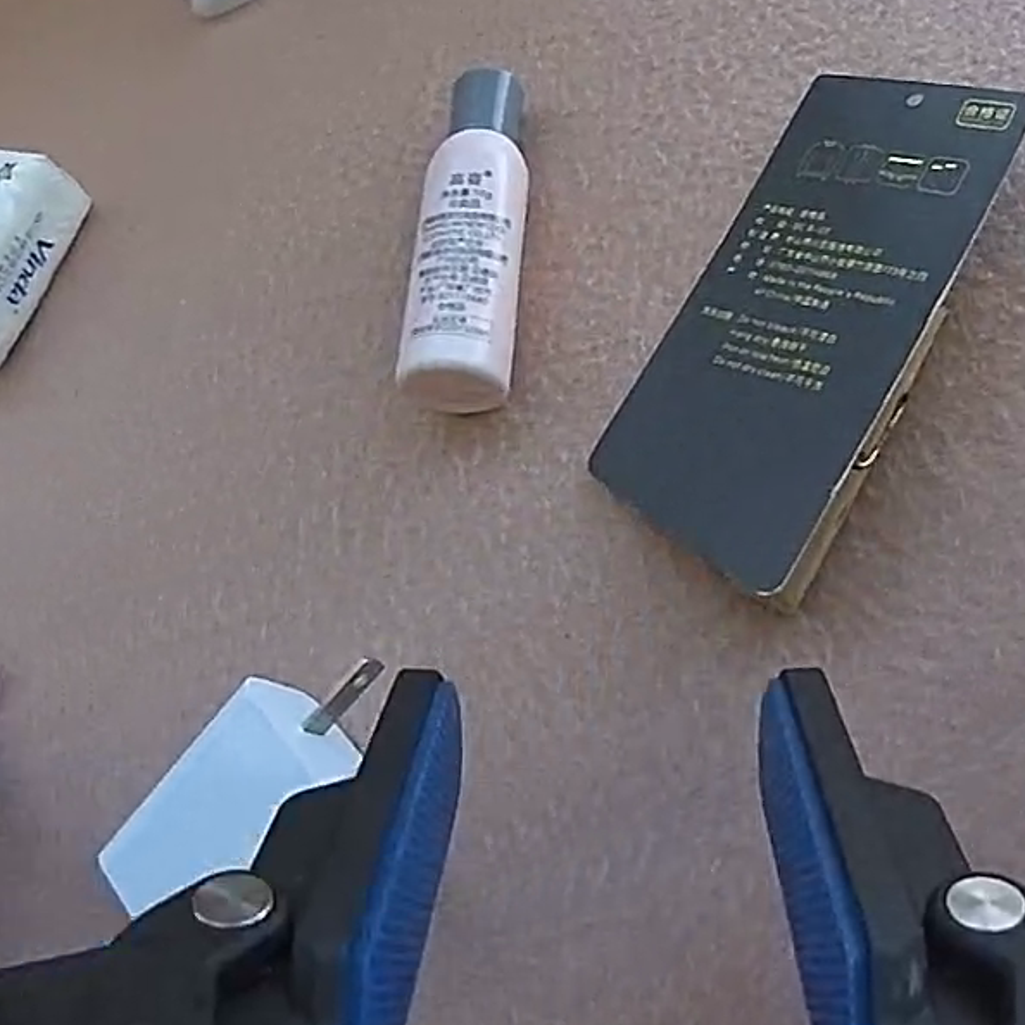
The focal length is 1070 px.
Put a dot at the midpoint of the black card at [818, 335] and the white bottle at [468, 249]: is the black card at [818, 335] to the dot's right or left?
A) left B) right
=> B
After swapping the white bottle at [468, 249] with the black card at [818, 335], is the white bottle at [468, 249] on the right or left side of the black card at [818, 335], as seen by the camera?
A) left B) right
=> B
